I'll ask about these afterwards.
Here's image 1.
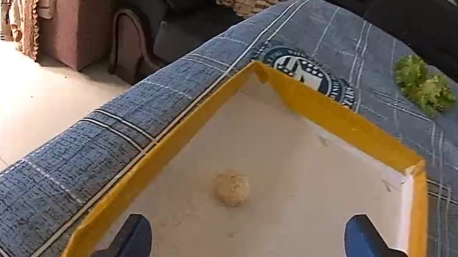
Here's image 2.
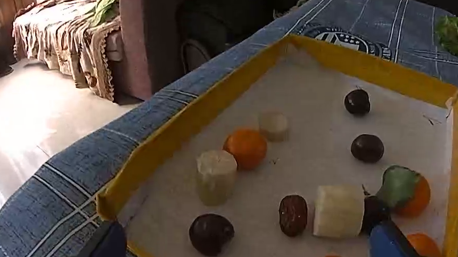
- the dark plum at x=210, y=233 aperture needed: 2.5 cm
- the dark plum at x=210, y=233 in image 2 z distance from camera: 19.1 cm
